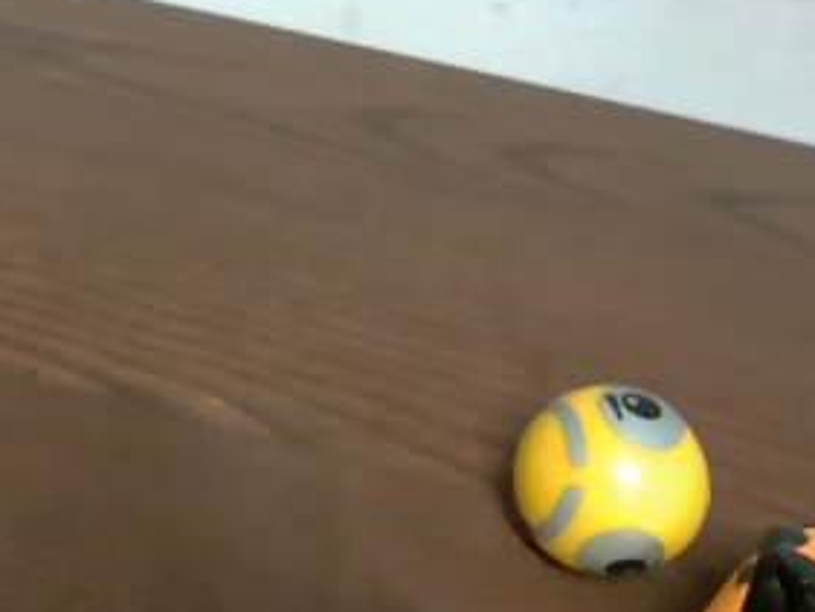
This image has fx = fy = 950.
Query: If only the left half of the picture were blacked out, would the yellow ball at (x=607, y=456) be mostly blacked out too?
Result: no
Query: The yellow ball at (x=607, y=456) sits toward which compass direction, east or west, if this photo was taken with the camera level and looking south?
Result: west
